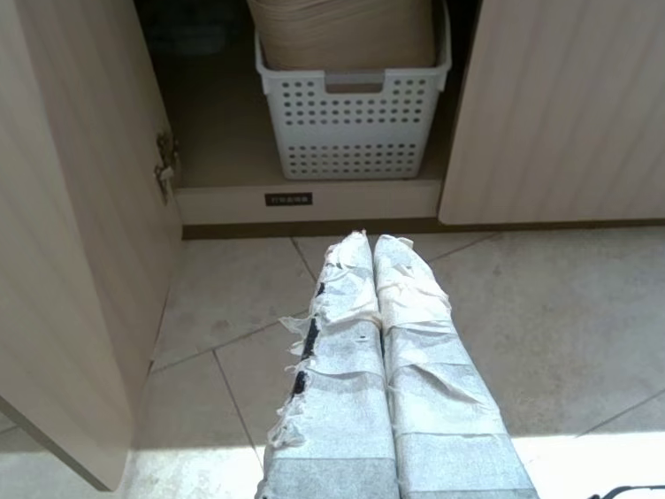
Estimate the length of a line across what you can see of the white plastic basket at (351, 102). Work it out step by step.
True size ≈ 24.4 cm
Opposite edges: (271, 118), (444, 84)
Size in pixels = √((444 − 271)² + (118 − 84)²) = 176 px
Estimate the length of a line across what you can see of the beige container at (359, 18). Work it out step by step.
True size ≈ 23.4 cm
Opposite edges: (254, 18), (431, 18)
Size in pixels = 431 − 254 = 177 px
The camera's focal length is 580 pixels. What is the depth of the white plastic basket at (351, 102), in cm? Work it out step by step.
Distance from the camera = focal length × true size ÷ size in pixels = 580 × 24.4 ÷ 176 = 80.4 cm
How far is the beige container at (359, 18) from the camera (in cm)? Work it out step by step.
Distance from the camera = focal length × true size ÷ size in pixels = 580 × 23.4 ÷ 177 = 76.7 cm
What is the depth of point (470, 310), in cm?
86.9
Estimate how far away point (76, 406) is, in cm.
57.3
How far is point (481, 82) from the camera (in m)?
0.687
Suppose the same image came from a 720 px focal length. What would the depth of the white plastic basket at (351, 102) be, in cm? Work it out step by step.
Distance from the camera = focal length × true size ÷ size in pixels = 720 × 24.4 ÷ 176 = 99.8 cm
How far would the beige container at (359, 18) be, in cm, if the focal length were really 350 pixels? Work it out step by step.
Distance from the camera = focal length × true size ÷ size in pixels = 350 × 23.4 ÷ 177 = 46.3 cm
